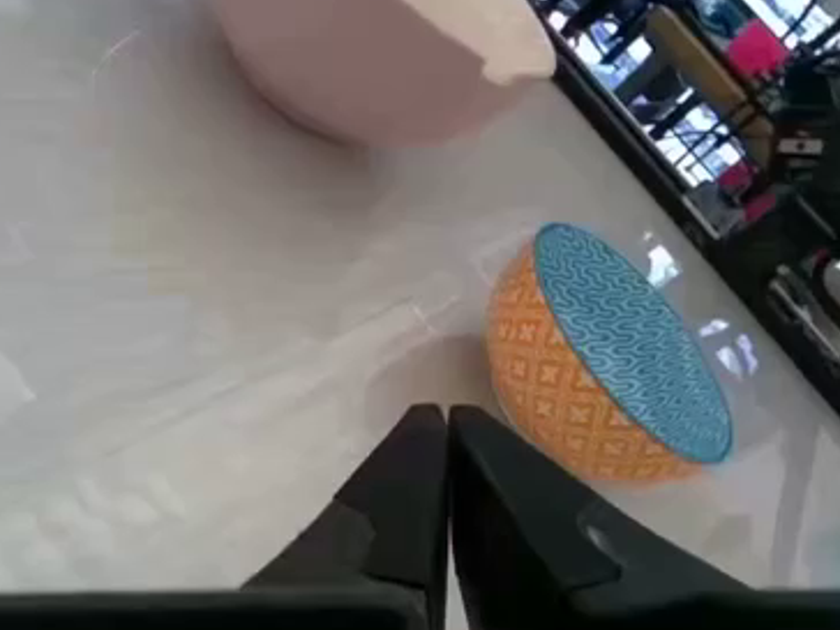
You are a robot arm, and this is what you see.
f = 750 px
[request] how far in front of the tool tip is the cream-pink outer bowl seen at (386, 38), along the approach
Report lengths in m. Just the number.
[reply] 0.194
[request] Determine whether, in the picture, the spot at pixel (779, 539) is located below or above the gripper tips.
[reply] below
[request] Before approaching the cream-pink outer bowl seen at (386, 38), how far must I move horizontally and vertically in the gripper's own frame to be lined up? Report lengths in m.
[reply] left by 0.007, then up by 0.057
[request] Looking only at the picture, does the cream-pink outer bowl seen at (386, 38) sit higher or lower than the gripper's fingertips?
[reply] higher
